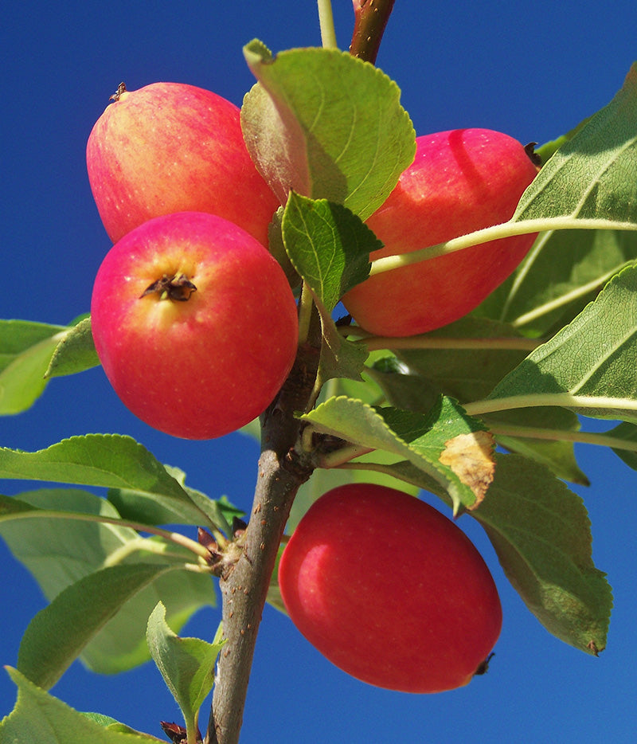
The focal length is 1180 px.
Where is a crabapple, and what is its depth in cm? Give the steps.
Position in the image: (193, 323)
Edges: (162, 217), (224, 433)
Span in the image = sqrt((224 - 162)**2 + (433 - 217)**2) = 225 px
True span ~ 3.2 cm
Depth = focal length * true span / span in the image = 1180 * 3.2 / 225 = 16.8 cm
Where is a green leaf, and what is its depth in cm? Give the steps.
Position in the image: (477, 384)
Edges: (397, 350), (587, 479)
Span in the image = sqrt((587 - 397)**2 + (479 - 350)**2) = 230 px
True span ~ 4.5 cm
Depth = focal length * true span / span in the image = 1180 * 4.5 / 230 = 23.1 cm
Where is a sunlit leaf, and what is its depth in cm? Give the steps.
Position in the image: (547, 552)
Edges: (501, 456), (596, 651)
Span in the image = sqrt((596 - 501)**2 + (651 - 456)**2) = 217 px
True span ~ 3.7 cm
Depth = focal length * true span / span in the image = 1180 * 3.7 / 217 = 20.1 cm
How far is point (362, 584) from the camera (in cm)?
19.6
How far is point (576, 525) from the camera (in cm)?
20.4
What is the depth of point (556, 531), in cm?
20.4
